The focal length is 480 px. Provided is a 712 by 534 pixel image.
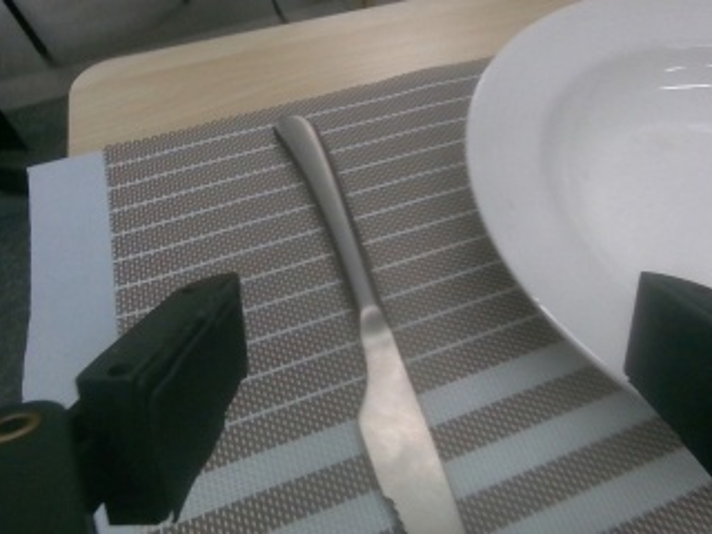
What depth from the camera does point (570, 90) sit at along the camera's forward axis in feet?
0.64

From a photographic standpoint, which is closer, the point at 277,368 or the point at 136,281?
the point at 277,368

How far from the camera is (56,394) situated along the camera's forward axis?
0.554 ft

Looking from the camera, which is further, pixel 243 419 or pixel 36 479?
pixel 243 419

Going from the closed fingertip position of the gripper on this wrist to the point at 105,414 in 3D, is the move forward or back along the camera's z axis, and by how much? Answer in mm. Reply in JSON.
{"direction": "back", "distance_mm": 50}

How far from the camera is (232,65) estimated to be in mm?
281

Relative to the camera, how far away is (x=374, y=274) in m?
0.18

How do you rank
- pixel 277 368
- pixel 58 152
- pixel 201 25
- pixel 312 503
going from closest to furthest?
pixel 312 503 → pixel 277 368 → pixel 58 152 → pixel 201 25

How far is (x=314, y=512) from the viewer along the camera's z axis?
0.14 meters

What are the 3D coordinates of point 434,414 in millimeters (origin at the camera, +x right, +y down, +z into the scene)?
(26, 48, 156)

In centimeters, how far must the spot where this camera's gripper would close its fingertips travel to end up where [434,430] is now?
6.2

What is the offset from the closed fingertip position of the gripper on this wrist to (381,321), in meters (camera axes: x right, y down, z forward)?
(-0.008, 0.012, 0.060)

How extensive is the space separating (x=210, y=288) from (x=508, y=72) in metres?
0.16

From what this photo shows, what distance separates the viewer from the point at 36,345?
179mm

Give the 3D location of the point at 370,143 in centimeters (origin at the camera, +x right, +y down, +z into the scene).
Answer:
(0.7, -5.6, 21.8)

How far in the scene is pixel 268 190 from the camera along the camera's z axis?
0.21 meters

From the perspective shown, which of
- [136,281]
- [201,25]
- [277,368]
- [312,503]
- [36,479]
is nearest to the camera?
[36,479]

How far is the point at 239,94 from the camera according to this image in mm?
267

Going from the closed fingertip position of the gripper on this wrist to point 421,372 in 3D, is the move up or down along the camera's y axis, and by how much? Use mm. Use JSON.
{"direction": "down", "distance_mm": 28}

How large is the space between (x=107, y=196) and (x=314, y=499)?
5.89 inches

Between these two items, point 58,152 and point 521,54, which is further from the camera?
point 58,152

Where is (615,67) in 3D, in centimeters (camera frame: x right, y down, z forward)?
(11.3, -8.7, 20.3)

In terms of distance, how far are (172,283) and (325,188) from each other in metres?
0.07

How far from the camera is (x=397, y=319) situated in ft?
0.57

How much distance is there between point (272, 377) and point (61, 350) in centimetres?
7.7

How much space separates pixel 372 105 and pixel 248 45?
4.32 inches

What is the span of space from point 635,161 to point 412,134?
97 mm
